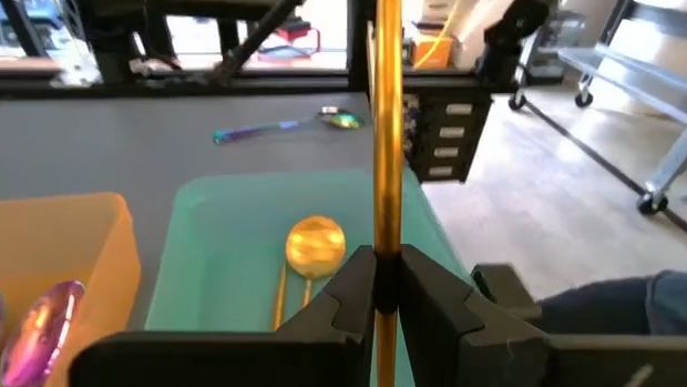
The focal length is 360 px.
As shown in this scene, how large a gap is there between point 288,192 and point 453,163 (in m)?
0.464

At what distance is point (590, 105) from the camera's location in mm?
2708

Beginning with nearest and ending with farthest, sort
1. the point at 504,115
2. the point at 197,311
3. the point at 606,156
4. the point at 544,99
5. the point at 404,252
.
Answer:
the point at 404,252
the point at 197,311
the point at 606,156
the point at 504,115
the point at 544,99

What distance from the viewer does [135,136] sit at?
44.8 cm

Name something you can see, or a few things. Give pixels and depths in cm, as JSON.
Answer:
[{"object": "copper-gold utensil", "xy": [388, 126], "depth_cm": 9.3}]

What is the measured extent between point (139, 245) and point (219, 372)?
0.322 metres

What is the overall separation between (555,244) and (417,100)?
125.5 centimetres

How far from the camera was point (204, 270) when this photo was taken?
28.6cm

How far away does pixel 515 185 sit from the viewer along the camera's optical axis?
1.840m

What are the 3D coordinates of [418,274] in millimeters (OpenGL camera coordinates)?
(17, -19, -83)

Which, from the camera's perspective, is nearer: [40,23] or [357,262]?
[357,262]

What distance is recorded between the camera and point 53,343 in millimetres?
216

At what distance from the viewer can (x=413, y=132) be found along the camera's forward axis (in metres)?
0.647

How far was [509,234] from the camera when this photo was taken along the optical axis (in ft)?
5.069

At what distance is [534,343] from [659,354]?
0.036 feet

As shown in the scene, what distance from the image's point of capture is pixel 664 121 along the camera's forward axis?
8.388ft

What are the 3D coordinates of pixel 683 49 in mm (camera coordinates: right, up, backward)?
(1948, 826, -2014)

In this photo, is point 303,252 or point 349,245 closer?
point 303,252
